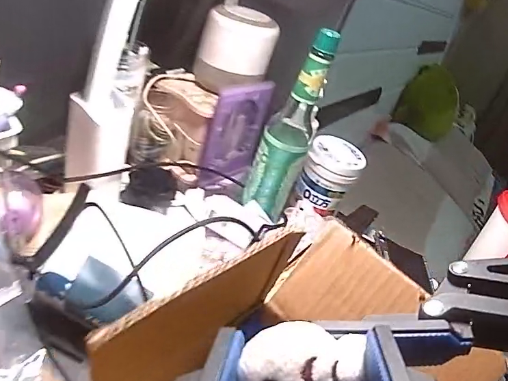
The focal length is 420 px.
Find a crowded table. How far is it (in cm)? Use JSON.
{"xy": [142, 217], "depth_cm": 32.5}
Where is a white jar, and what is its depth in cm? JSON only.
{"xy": [238, 40], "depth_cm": 43.9}
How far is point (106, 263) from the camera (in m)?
0.29
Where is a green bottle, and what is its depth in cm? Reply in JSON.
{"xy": [295, 122], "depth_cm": 40.9}
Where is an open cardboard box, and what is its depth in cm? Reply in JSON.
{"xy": [340, 273], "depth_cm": 26.0}
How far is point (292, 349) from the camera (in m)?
0.11
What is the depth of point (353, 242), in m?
0.26
